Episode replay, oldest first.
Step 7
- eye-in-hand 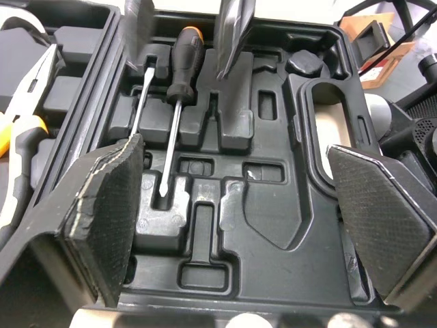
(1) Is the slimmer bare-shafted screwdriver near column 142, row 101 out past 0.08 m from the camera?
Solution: yes
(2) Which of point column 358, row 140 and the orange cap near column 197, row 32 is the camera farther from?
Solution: orange cap near column 197, row 32
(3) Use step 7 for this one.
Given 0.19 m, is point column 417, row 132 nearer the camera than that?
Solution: no
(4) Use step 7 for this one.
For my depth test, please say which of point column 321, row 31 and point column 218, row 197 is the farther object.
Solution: point column 321, row 31
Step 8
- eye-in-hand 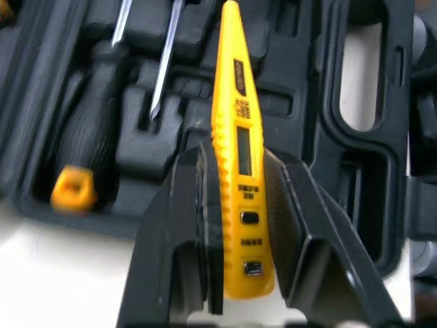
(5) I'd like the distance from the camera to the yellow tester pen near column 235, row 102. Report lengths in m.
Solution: 0.092
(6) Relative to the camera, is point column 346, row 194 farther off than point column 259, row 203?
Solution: yes
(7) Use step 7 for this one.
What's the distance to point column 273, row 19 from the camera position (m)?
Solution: 0.236
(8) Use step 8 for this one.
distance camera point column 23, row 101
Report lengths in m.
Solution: 0.128
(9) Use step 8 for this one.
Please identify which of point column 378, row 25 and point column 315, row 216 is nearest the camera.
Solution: point column 315, row 216
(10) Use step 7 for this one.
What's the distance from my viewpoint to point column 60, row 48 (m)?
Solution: 0.210
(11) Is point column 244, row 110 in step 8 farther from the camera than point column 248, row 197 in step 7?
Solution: no
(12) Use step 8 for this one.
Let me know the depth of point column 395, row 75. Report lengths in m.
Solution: 0.152
